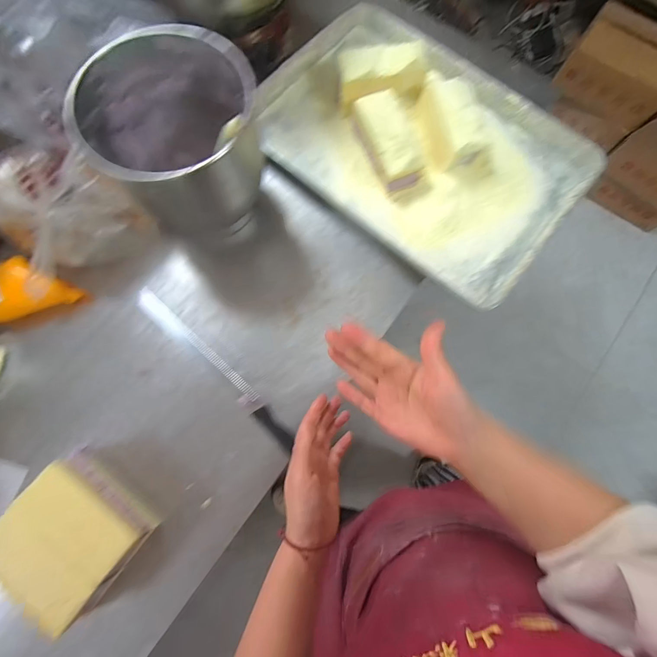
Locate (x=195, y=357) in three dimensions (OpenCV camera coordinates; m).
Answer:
(-0.219, 0.048, 0.550)

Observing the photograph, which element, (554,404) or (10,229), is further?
(554,404)

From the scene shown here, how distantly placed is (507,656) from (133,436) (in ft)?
1.695

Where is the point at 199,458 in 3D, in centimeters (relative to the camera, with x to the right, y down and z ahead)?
(-20.1, 20.2, 52.0)

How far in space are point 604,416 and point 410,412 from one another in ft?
4.583

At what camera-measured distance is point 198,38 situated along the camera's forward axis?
420 mm

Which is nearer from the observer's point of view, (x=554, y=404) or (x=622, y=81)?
(x=622, y=81)

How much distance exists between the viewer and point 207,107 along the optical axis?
522 millimetres

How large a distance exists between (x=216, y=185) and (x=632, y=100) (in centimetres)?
132.3

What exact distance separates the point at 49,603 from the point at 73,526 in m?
0.088

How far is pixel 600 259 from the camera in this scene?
134.2 cm

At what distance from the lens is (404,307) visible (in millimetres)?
581

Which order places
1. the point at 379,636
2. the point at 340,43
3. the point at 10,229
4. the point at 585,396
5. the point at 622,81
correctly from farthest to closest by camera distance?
the point at 585,396, the point at 622,81, the point at 340,43, the point at 10,229, the point at 379,636

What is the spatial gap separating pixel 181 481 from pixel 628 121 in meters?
1.586

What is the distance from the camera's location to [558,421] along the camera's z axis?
132.7cm

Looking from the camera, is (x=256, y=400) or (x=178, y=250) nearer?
(x=256, y=400)

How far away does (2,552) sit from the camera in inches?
16.04

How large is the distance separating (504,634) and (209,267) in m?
0.615

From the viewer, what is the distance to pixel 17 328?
21.26 inches

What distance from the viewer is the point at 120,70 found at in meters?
0.439

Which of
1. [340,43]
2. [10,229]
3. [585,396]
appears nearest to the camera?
[10,229]

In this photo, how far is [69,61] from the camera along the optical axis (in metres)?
0.478

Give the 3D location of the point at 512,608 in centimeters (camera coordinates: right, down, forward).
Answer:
(16.1, 24.6, 29.4)
